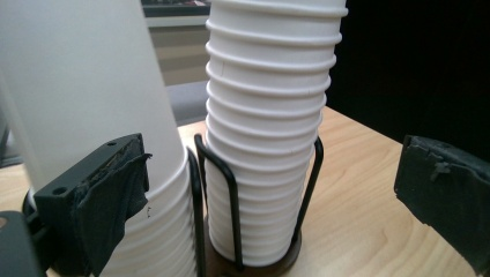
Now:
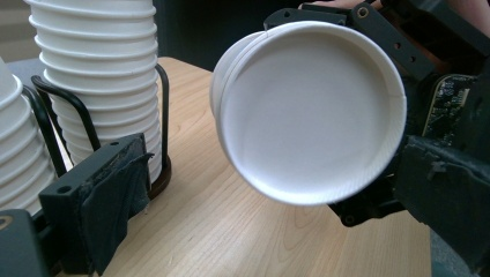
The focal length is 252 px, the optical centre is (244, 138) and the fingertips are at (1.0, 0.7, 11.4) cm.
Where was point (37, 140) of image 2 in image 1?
[188, 209]
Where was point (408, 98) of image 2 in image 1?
out of view
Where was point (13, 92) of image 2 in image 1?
[180, 166]
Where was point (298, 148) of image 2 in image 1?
out of view
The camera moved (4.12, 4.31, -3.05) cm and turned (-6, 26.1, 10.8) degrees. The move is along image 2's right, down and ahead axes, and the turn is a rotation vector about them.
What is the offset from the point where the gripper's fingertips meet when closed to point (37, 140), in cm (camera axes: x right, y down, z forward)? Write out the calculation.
Match in image 1: (188, 209)
Lens distortion: small
With the camera's turn undone = (188, 209) rotated by (6, -26.1, -10.8) degrees = (64, 217)
Disparity in y = 217 − 140 = 77 px
Pixels from centre = 217 − 138 = 79 px
Depth = (focal length × move down − pixels from centre × move ahead) ÷ disparity = (252 × 4.31 − 79 × (-3.05)) ÷ 77 = (1086.12 − (-240.95)) ÷ 77 = 1327.07 ÷ 77 = 17.2 cm
Right of the camera ≈ -14.3 cm
Down from the camera ≈ 0.1 cm
Offset = (right, down, depth) − fingertips = (-14.3, 0.1, 17.2) − (1.0, 0.7, 11.4) = (-15.3, -0.6, 5.8) cm
Between the fingers? no
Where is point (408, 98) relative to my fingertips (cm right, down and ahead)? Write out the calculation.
Match in image 1: out of view, so can't triangulate
Depth ≈ 12.7 cm
Right of the camera = (x − centre x) × depth ÷ focal length = (408 − 244) × 12.7 ÷ 252 = 8.3 cm
Down from the camera = (y − centre y) × depth ÷ focal length = (98 − 138) × 12.7 ÷ 252 = -2.0 cm
Offset = (right, down, depth) − fingertips = (8.3, -2.0, 12.7) − (1.0, 0.7, 11.4) = (7.3, -2.7, 1.3) cm
Between the fingers? no
